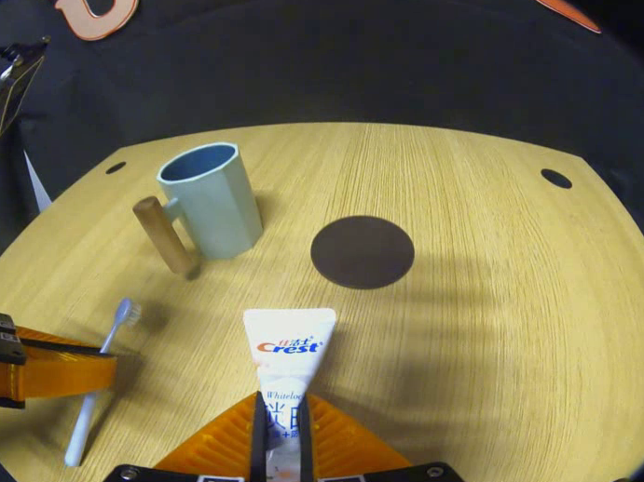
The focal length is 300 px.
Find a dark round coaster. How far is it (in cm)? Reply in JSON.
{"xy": [363, 252], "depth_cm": 26.5}
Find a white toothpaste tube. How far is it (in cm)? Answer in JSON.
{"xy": [294, 359], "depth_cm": 14.2}
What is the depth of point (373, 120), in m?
0.496
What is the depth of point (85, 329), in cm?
26.1
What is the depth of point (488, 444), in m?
0.128
